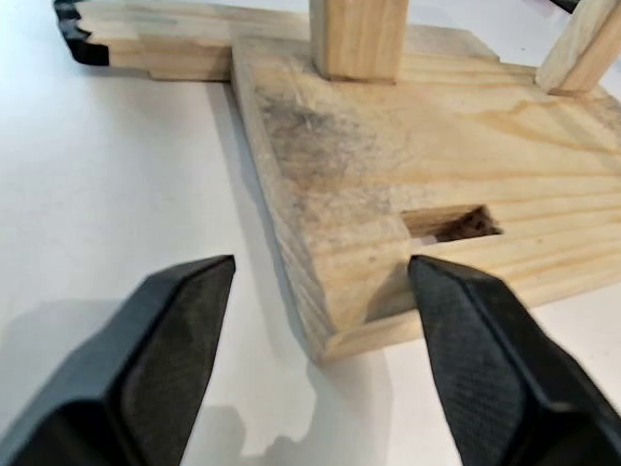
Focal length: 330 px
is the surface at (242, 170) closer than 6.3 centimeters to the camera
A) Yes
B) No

B

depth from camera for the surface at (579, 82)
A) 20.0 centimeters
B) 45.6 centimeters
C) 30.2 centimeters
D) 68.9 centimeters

A

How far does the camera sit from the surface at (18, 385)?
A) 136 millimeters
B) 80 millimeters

B

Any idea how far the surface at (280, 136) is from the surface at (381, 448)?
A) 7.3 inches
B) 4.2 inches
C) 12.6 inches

B

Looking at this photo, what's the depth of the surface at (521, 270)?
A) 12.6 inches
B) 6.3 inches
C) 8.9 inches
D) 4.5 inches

D

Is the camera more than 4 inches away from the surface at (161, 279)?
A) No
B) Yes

A

